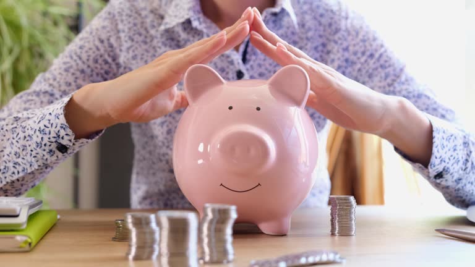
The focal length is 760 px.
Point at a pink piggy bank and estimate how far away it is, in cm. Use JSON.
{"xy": [247, 145], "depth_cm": 66.9}
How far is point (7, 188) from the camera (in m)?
0.904
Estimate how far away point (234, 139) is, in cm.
67.1
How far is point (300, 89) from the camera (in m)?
0.703
